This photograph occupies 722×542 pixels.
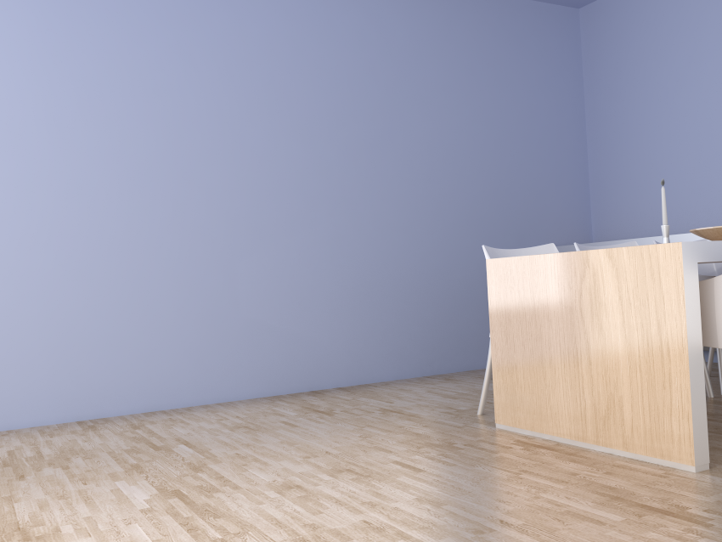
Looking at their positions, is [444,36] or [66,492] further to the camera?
[444,36]

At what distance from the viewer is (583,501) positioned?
82.0 inches

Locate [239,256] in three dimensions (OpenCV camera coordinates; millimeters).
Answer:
(-713, -88, 4474)

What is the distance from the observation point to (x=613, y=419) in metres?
2.59

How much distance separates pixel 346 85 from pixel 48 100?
69.9 inches

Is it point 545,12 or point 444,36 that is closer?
point 444,36

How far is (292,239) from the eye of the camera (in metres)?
4.63

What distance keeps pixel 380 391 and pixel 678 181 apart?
2.52 meters

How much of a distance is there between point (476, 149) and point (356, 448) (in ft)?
9.67

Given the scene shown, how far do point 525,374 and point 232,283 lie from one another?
6.72 feet

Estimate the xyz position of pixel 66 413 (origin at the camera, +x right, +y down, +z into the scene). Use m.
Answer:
(-1.54, 0.75, 4.00)

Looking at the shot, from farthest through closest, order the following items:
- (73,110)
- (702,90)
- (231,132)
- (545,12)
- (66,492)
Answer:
(545,12) > (702,90) > (231,132) > (73,110) > (66,492)

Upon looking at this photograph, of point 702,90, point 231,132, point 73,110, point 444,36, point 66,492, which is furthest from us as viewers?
point 444,36

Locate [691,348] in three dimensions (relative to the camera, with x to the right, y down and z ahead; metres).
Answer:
(1.03, 0.24, 2.31)

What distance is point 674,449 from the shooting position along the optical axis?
2.36 m

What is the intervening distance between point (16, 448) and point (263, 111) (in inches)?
91.2

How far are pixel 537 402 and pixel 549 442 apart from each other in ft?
0.55

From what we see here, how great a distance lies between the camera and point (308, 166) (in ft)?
15.4

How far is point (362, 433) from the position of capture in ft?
10.6

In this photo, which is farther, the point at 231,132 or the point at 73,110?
the point at 231,132

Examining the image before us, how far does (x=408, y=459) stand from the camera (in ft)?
8.92

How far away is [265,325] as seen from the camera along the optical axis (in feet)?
14.9

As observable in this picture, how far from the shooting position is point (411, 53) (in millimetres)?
5092
